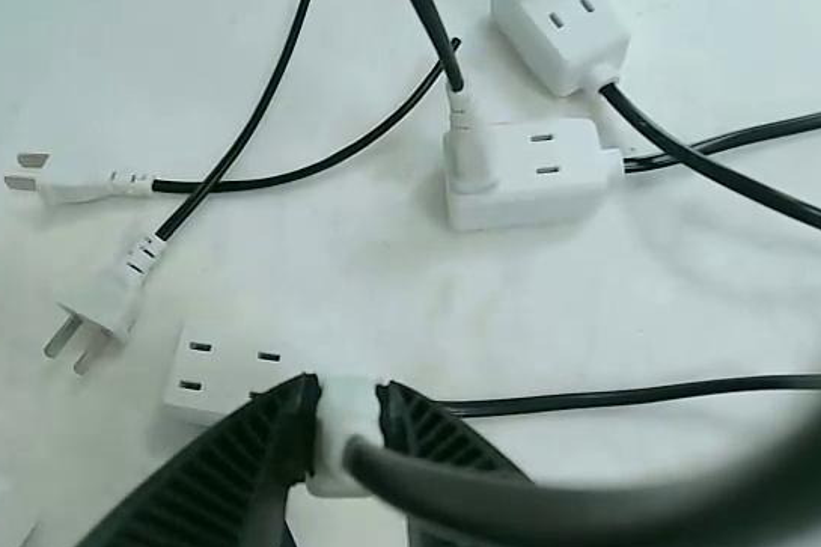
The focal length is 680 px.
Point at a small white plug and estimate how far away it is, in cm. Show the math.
Position in the image: (62, 180)
Edge pixels: (5, 177), (151, 183)
Size in pixels = √((151 − 5)² + (183 − 177)²) = 146 px
Real size ≈ 5.7 cm
Distance from the camera = focal length × real size / size in pixels = 680 × 5.7 / 146 = 26.5 cm
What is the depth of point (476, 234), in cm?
23.3
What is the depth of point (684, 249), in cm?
22.2
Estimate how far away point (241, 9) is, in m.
0.278
